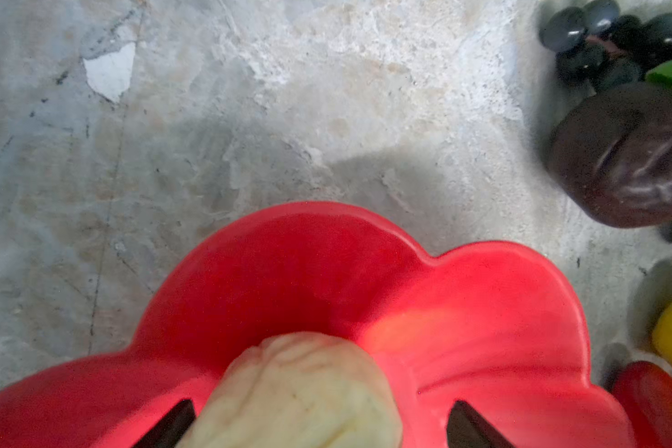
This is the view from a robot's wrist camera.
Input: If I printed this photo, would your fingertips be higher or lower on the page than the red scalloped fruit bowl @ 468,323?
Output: Lower.
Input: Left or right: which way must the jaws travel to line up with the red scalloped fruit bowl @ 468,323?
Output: Right.
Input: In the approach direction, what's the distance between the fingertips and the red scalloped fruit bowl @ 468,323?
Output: 3.9cm.
